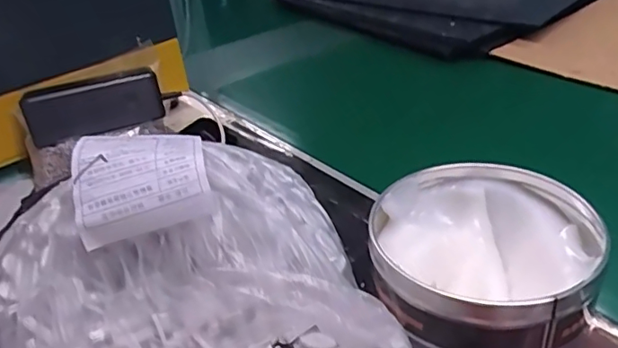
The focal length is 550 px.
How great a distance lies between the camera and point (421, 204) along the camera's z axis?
36.9 cm

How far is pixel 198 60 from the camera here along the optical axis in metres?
0.956

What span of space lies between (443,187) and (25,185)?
0.435 meters

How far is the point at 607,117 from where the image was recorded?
70.8 cm

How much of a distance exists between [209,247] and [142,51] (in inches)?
16.58

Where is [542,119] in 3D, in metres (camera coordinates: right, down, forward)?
(0.340, -0.079, 0.804)

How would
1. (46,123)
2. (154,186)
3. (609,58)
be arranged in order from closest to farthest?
(154,186) → (46,123) → (609,58)

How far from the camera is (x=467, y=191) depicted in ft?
1.208

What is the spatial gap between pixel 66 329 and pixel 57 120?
33.3 centimetres

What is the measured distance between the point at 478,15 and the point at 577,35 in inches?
6.01

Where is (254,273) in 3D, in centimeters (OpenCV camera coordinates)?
(-2.8, 5.1, 28.4)

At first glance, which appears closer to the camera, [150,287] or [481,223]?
[150,287]

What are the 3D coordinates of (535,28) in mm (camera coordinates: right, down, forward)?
(337, -217, 819)

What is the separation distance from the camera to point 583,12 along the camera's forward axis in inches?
35.79

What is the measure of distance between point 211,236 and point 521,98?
652mm

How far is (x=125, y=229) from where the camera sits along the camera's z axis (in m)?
0.291

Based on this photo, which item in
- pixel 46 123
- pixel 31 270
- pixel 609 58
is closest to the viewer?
pixel 31 270

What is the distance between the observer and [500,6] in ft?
2.678

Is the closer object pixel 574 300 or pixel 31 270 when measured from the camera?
pixel 574 300

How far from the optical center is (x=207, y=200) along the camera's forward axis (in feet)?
0.954

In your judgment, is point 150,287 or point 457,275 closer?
point 150,287

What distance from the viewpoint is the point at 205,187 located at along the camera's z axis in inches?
11.43

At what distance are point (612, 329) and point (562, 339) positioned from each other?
0.111 meters
